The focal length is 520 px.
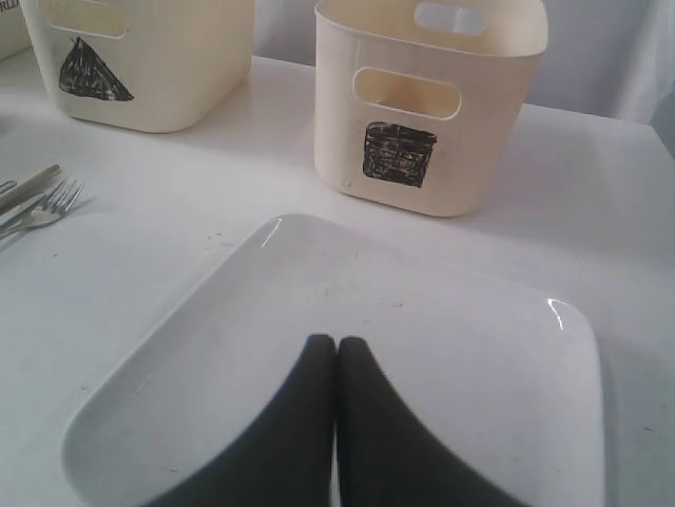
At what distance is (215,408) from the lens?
0.297m

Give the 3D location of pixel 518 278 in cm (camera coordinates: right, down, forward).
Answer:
(14.2, 3.7, 40.7)

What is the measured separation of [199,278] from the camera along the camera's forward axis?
38.2 cm

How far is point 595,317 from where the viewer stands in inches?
14.87

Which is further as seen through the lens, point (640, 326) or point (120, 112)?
point (120, 112)

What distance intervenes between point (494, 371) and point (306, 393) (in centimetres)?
27.0

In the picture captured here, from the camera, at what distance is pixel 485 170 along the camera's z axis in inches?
17.04

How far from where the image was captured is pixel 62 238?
0.413 m

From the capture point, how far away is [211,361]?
12.74 inches

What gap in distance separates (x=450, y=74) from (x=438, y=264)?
0.141 meters

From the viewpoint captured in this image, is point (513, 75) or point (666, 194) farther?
point (666, 194)

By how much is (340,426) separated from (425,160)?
36.4cm

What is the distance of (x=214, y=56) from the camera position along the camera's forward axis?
0.570 metres

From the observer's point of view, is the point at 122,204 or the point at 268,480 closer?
the point at 268,480

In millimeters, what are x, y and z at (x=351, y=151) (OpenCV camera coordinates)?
(14, -69, 448)

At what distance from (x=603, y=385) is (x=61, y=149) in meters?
0.514

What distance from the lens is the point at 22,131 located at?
1.799 feet
